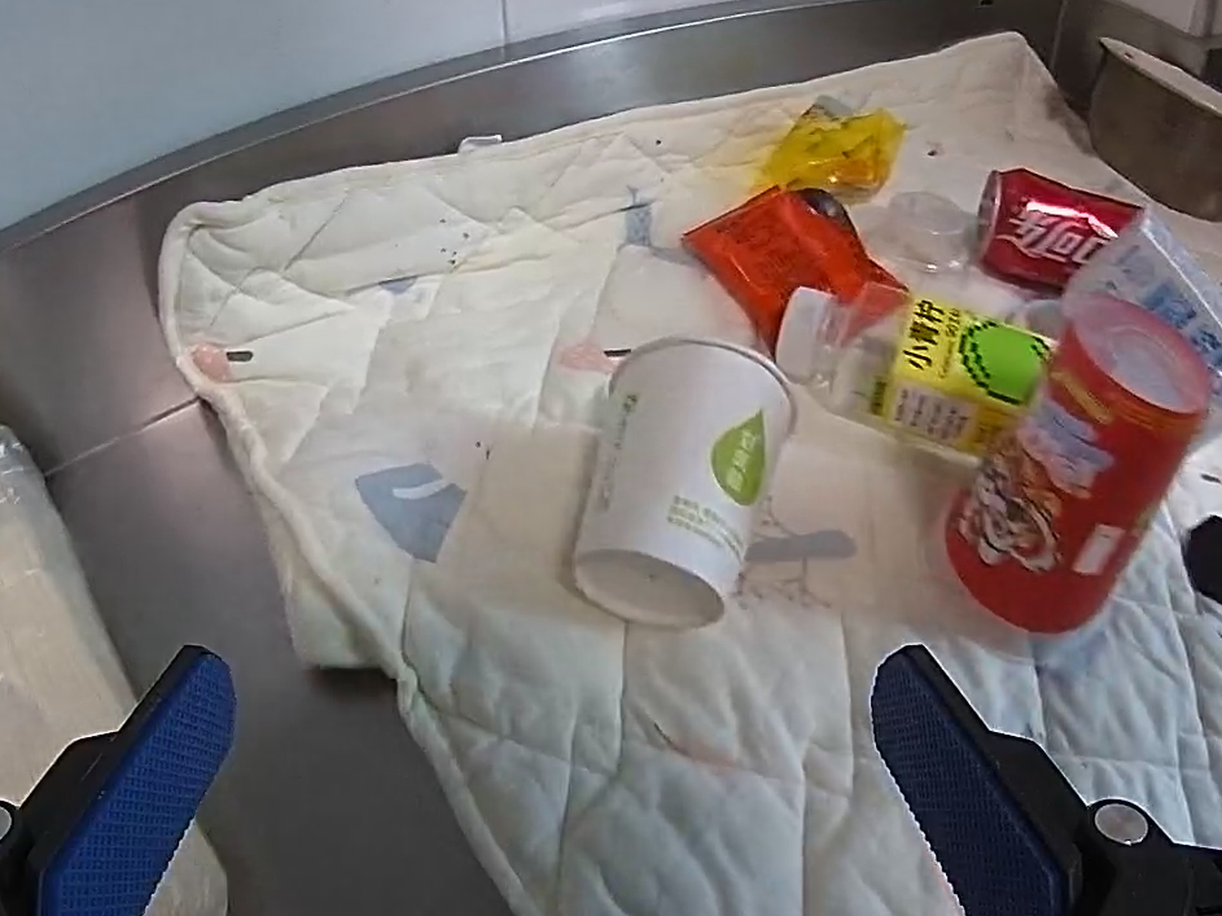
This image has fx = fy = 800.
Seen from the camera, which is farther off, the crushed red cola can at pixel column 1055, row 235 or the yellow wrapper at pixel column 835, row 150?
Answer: The yellow wrapper
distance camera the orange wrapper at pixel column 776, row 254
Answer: 15.4 inches
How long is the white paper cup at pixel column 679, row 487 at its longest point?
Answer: 4.0 inches
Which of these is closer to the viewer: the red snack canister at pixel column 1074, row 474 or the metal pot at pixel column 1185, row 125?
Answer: The red snack canister
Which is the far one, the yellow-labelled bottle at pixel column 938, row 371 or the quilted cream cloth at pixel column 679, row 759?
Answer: The yellow-labelled bottle
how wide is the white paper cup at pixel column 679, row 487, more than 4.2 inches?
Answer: No
